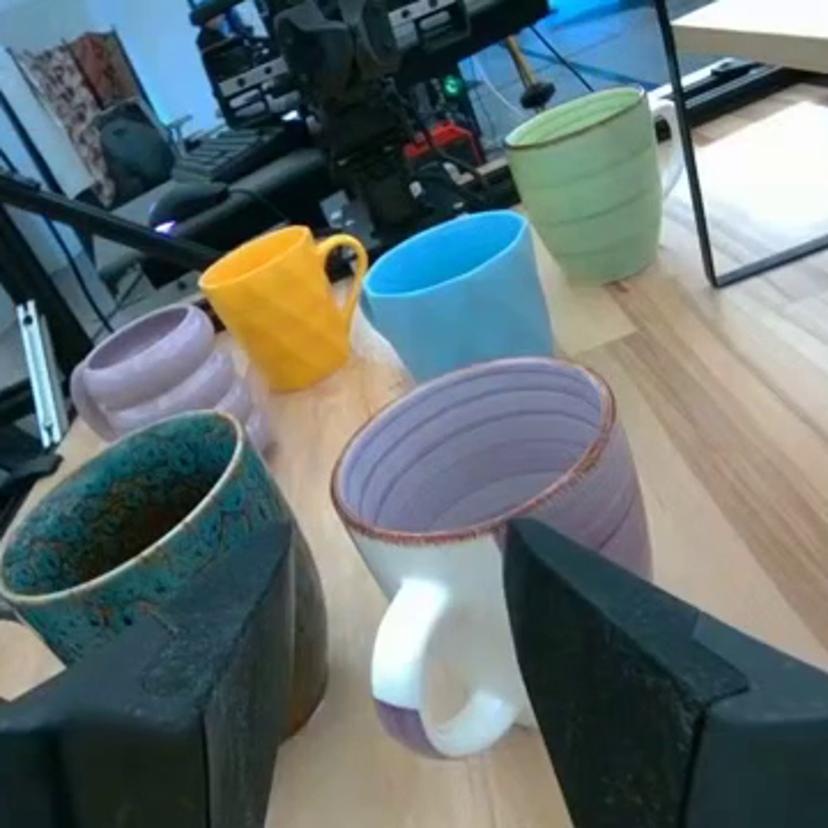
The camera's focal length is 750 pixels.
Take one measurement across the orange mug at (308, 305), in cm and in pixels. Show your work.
Actual size ≈ 11.7 cm
Opposite edges: (262, 237), (345, 361)
Size in the image = √((345 − 262)² + (361 − 237)²) = 149 px
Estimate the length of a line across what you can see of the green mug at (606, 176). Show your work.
Actual size ≈ 12.0 cm
Opposite edges: (577, 99), (642, 268)
Size in the image = √((642 − 577)² + (268 − 99)²) = 181 px
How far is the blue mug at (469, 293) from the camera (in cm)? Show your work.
Actual size ≈ 8.5 cm
Opposite edges: (366, 314), (535, 280)
Size in the image = √((535 − 366)² + (314 − 280)²) = 172 px
Depth = focal length × actual size / size in the image = 750 × 8.5 / 172 = 37.1 cm
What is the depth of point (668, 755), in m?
0.065
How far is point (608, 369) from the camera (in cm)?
40.4
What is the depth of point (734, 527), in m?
0.280
